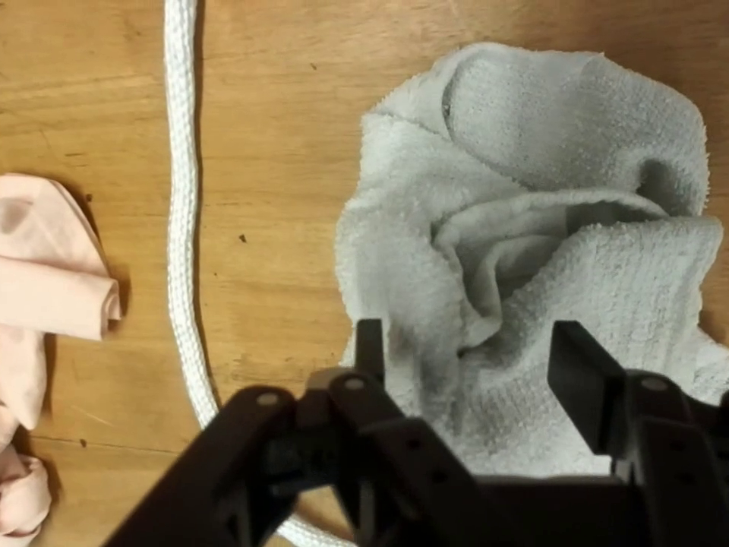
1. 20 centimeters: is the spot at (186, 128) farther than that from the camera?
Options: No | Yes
Yes
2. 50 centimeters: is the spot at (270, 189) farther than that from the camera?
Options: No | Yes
No
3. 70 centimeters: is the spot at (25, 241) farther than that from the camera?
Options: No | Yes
No
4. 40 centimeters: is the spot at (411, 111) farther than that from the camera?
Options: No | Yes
No
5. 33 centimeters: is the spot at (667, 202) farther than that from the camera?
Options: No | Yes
No
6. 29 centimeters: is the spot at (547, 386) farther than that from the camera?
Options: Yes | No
No
